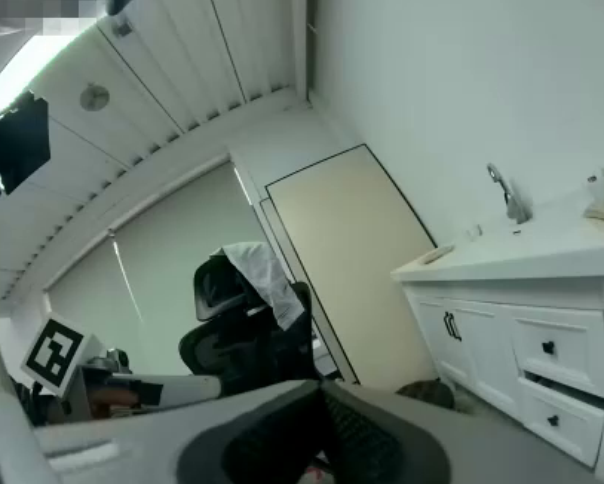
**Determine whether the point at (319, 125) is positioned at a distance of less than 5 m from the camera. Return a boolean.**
True

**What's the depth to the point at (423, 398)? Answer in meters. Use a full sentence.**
In this image, the depth of the point at (423, 398) is roughly 0.771 m.

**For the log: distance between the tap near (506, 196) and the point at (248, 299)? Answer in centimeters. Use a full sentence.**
The Euclidean distance from the tap near (506, 196) to the point at (248, 299) measures 99.1 cm.

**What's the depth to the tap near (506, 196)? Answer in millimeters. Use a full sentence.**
The camera is separated from the tap near (506, 196) by 656 mm.

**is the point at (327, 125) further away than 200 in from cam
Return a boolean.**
False

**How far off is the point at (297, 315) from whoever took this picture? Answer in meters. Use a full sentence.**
Relative to the camera, the point at (297, 315) sits at a depth of 0.648 m.

